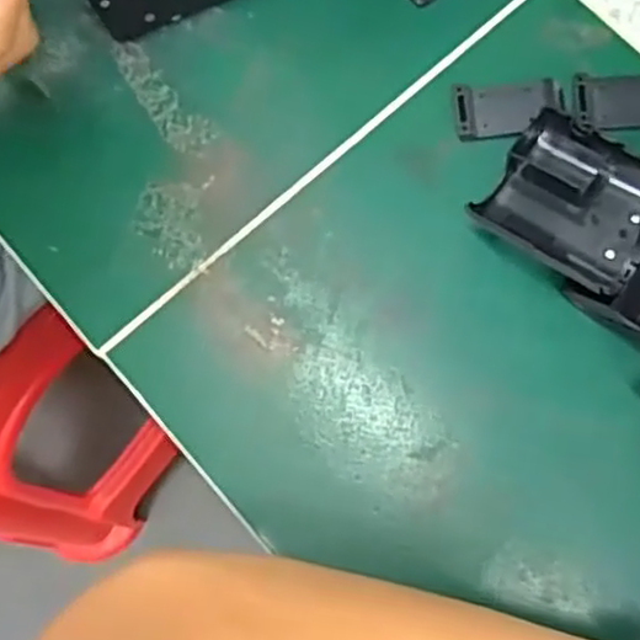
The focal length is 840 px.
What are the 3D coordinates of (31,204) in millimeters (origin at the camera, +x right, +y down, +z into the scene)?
(-139, -57, 431)

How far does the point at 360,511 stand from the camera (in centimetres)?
38.3

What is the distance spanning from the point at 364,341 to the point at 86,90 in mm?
193

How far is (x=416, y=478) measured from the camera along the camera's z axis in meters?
0.381

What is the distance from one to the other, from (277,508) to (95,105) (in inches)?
8.67

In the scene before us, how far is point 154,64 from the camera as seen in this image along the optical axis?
17.28 inches

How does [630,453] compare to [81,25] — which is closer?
[630,453]

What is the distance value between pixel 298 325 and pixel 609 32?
8.69 inches

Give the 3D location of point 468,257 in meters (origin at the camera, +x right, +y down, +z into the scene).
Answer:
(0.072, -0.030, 0.396)

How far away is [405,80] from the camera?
0.421m

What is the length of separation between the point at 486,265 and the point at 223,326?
0.128 m

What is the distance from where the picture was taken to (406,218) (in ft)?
1.328

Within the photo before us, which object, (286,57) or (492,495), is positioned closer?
(492,495)

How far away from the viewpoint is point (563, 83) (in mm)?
406

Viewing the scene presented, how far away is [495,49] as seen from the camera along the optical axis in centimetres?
41.4

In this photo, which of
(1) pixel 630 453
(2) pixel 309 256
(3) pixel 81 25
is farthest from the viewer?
(3) pixel 81 25

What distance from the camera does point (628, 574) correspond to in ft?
1.182

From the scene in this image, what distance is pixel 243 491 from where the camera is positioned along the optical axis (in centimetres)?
38.8

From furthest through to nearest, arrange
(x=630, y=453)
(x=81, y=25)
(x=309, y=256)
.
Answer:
1. (x=81, y=25)
2. (x=309, y=256)
3. (x=630, y=453)

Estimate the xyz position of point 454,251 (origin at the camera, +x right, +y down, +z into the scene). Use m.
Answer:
(0.065, -0.033, 0.397)

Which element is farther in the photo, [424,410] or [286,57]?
[286,57]

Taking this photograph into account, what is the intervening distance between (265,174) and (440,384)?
0.443ft

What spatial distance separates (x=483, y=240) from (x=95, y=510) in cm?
72.5
